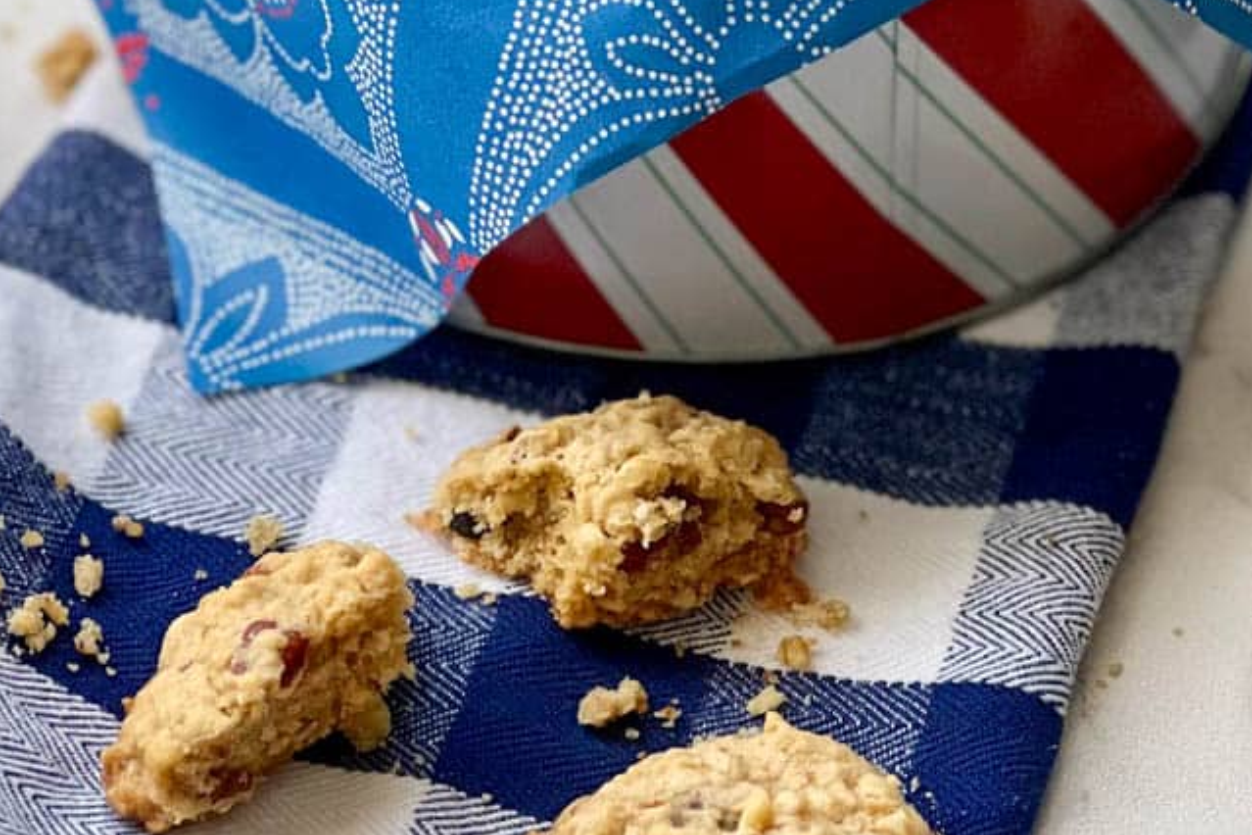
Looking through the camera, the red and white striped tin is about 0.541 m away.
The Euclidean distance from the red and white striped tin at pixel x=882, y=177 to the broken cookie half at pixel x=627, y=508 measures 0.063 m.
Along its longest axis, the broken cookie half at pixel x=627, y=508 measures 0.055 m.
